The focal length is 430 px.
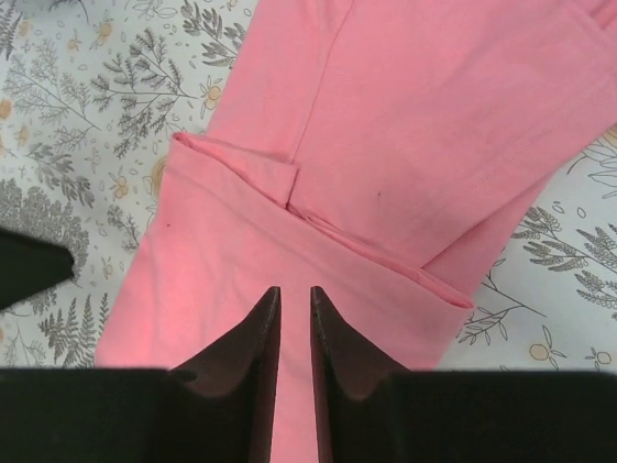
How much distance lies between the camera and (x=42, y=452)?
2.9 centimetres

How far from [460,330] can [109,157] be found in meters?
0.298

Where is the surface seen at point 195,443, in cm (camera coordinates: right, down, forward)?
(-1.2, 2.3, 4.6)

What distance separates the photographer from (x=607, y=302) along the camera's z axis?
0.210 m

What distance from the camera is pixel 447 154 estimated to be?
24.5 cm

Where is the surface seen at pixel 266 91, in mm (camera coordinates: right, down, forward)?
(-29, -95, 296)

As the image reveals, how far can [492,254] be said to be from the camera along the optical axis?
23.2 centimetres

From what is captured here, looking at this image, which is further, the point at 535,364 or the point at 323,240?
the point at 323,240

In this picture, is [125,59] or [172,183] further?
[125,59]

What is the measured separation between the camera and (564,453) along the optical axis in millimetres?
30

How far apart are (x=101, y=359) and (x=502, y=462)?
1.150 feet

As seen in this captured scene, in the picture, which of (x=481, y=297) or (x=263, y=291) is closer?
(x=481, y=297)

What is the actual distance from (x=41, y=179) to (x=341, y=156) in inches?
11.41

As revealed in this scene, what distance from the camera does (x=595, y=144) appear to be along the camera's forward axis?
0.217m

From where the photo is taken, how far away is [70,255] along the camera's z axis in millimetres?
239

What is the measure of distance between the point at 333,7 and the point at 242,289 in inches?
7.56

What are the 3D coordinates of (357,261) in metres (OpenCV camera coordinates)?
(0.029, 0.018, 0.256)

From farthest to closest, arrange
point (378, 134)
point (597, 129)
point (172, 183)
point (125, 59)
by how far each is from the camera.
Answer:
point (125, 59) > point (172, 183) > point (378, 134) > point (597, 129)

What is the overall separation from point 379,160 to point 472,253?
76mm

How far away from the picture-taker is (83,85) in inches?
14.72

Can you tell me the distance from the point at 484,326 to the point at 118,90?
0.327m

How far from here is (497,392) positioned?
0.033m

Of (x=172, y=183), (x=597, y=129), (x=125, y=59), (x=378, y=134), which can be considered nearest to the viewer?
(x=597, y=129)
